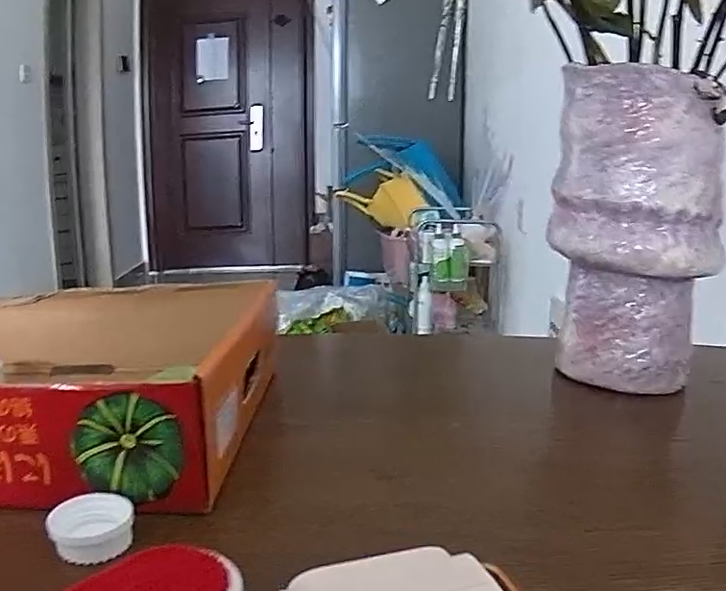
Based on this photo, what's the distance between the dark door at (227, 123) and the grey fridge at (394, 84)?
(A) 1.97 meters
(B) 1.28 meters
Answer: A
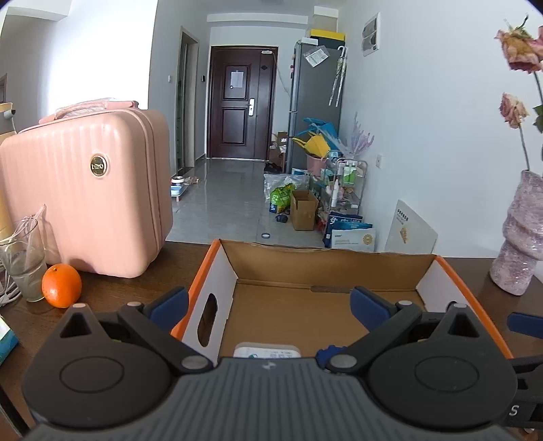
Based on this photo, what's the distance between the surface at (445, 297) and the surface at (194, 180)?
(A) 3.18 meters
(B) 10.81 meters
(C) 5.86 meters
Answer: A
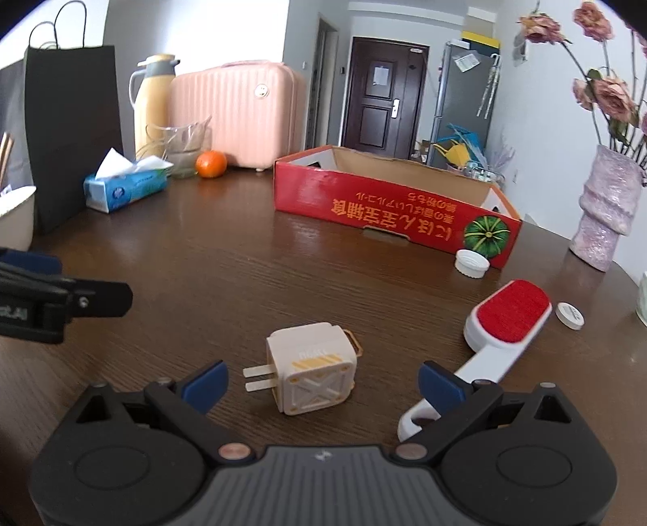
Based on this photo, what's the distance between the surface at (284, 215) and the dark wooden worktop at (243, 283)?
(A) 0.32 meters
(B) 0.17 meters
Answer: B
